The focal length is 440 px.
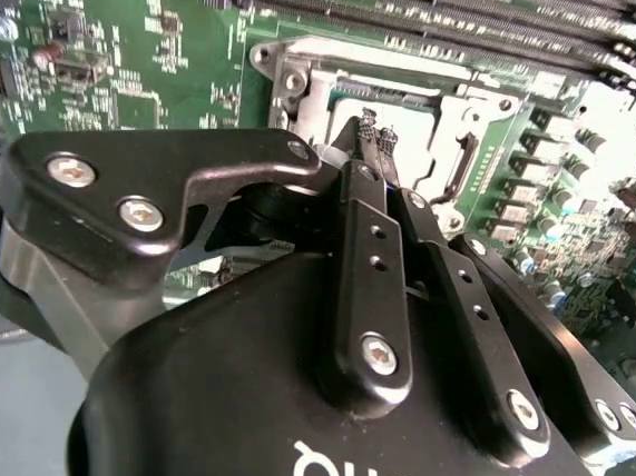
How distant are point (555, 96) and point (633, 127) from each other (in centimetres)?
3.8

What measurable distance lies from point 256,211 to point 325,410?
0.205ft

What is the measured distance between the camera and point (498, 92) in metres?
0.16

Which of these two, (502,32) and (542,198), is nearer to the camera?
(502,32)

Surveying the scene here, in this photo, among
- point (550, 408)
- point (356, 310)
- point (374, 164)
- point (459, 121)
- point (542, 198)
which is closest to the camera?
point (356, 310)

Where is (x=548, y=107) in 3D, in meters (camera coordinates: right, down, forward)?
(0.090, -0.051, 0.170)

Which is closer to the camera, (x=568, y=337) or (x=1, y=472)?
(x=568, y=337)

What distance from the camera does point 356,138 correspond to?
15.1 centimetres

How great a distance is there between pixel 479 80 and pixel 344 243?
106 millimetres

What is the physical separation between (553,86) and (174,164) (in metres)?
0.15

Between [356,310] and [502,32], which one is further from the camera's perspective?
[502,32]

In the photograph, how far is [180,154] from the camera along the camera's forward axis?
0.09 metres

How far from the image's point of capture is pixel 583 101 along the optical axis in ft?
0.55

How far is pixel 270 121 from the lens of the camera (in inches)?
6.56

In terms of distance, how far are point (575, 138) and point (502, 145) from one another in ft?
0.10

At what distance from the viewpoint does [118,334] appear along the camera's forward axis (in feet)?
0.22

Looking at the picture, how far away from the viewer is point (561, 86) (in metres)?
0.17

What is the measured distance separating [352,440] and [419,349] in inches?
1.11

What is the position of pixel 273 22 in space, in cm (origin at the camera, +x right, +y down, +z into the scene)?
(-1.5, -7.3, 15.2)

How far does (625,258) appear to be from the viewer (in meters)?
0.21

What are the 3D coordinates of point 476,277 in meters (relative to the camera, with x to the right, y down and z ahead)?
(0.038, 0.009, 0.104)

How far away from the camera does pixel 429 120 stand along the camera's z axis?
6.49 inches

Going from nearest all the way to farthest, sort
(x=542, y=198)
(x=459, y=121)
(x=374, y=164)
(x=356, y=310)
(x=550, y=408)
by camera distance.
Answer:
1. (x=356, y=310)
2. (x=550, y=408)
3. (x=374, y=164)
4. (x=459, y=121)
5. (x=542, y=198)
